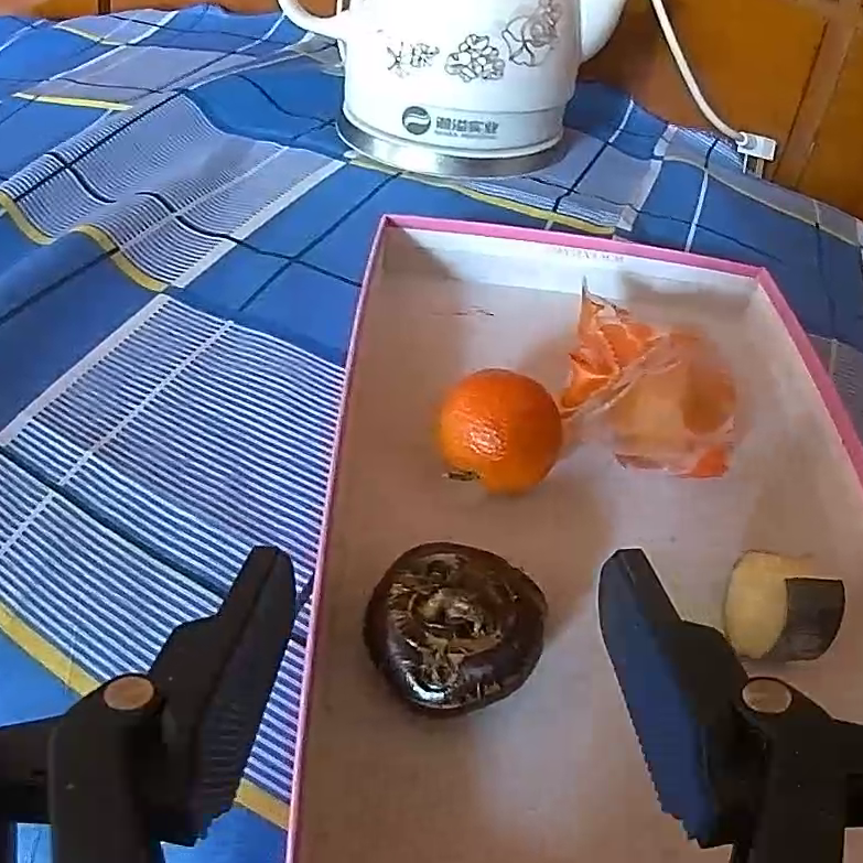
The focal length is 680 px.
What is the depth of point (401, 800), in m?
0.146
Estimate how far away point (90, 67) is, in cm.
50.1
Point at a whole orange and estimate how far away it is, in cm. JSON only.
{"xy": [502, 432], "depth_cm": 20.0}
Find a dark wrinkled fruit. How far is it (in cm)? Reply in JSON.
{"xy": [452, 622], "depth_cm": 16.0}
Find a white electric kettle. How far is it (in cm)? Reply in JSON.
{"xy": [471, 24], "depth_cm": 33.4}
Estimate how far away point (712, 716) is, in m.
0.072
